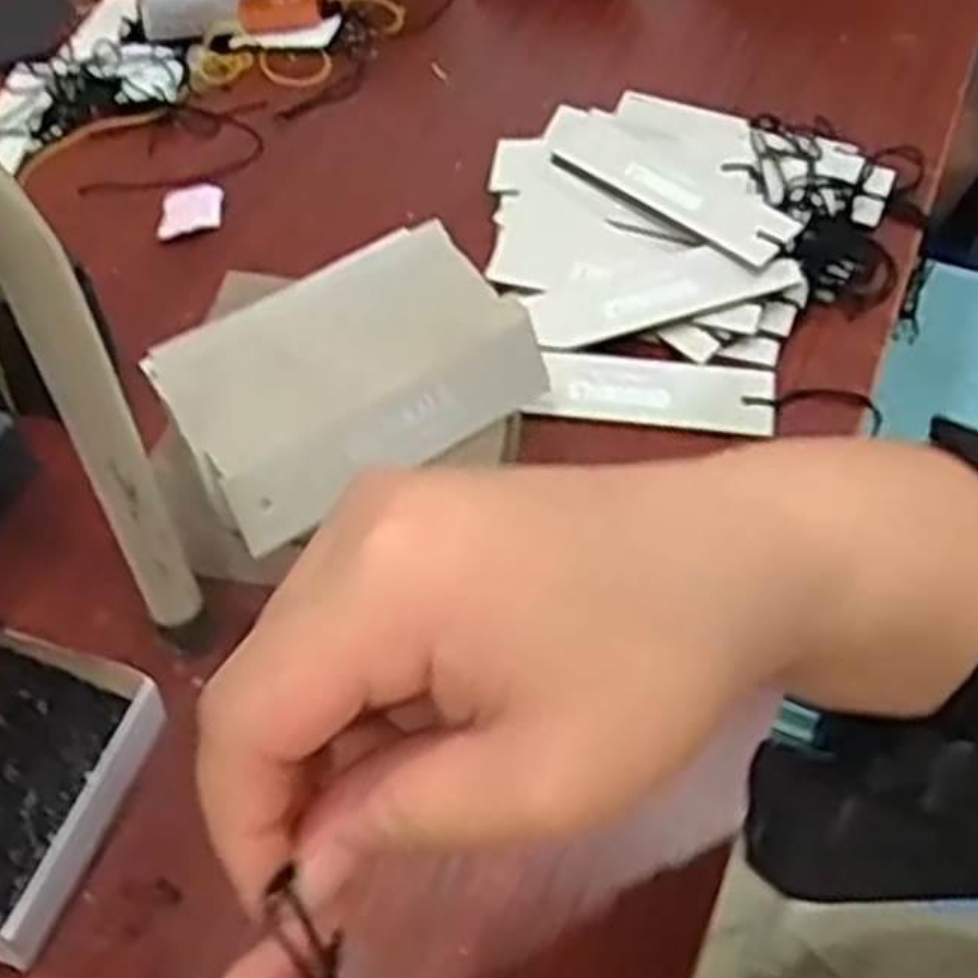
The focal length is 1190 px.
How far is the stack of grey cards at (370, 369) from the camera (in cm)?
43.8
